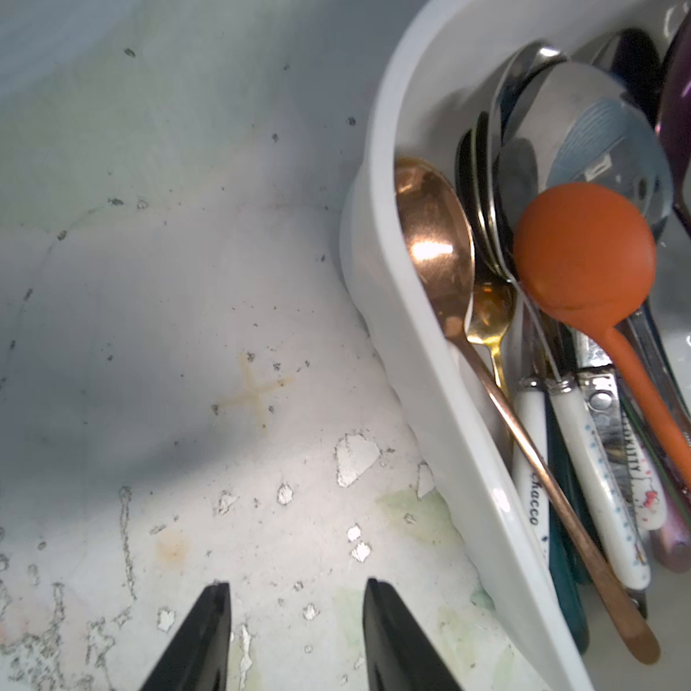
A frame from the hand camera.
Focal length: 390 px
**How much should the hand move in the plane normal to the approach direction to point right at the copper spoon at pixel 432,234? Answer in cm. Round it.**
Move 4 centimetres to the right and 7 centimetres up.

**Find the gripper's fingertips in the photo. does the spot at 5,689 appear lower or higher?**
In the photo, the spot at 5,689 appears lower than the gripper's fingertips.

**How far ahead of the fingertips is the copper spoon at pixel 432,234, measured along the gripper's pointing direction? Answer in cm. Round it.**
6 centimetres in the pointing direction.

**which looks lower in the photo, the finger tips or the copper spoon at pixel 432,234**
The finger tips are lower in the photo.

